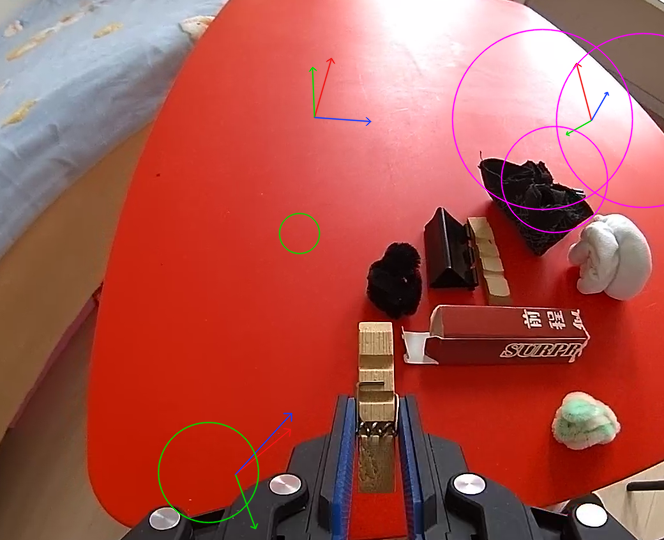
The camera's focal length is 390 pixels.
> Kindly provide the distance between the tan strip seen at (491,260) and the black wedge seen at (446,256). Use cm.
3.3 centimeters.
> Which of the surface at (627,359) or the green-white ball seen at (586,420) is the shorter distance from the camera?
The green-white ball seen at (586,420).
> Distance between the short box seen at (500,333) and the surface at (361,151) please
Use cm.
15.1 centimeters.
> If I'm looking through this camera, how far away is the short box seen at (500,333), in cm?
16.2 centimeters.
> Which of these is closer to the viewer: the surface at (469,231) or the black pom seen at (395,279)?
The black pom seen at (395,279).
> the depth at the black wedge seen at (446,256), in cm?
18.3 centimeters.
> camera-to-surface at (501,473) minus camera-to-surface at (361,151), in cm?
-11.4 centimeters.
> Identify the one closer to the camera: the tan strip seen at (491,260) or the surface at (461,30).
The tan strip seen at (491,260).
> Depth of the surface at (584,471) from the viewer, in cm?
13.6 centimeters.
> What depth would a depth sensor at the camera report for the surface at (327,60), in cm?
33.4 centimeters.
